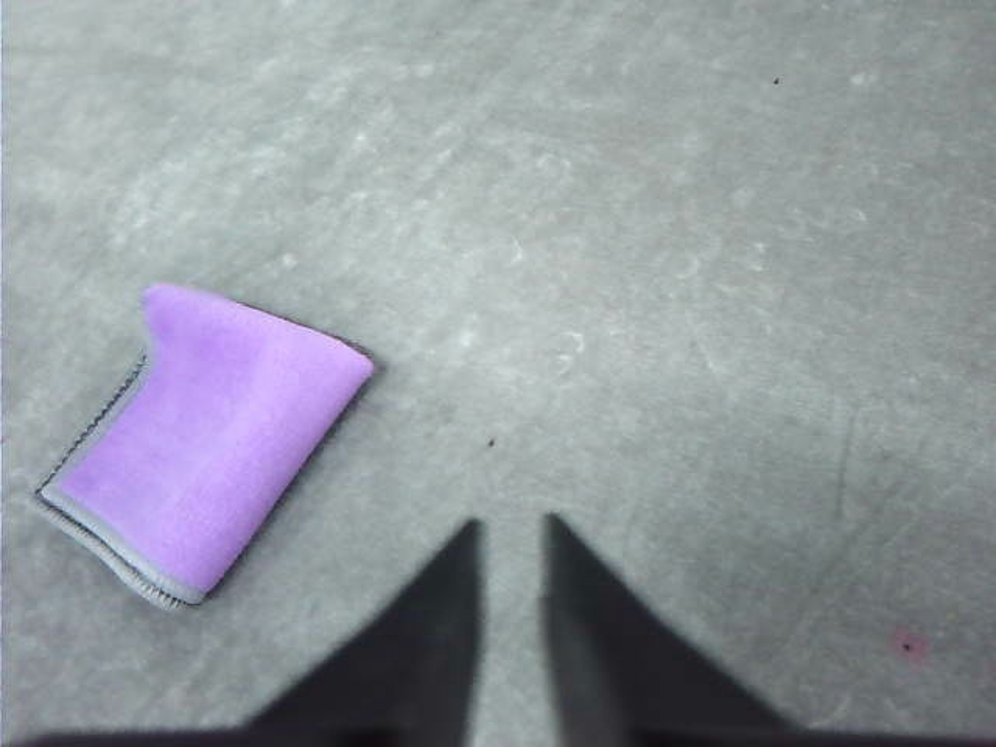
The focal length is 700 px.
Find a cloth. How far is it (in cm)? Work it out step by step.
Pixel: (209, 453)
Edge pixels: (95, 555), (272, 314)
Size in the image = sqrt((272 - 95)**2 + (555 - 314)**2) = 299 px
True size ~ 12.6 cm
Depth = focal length * true size / size in the image = 700 * 12.6 / 299 = 29.5 cm
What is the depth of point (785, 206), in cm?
31.9
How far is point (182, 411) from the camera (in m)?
0.325
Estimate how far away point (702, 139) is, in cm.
35.6
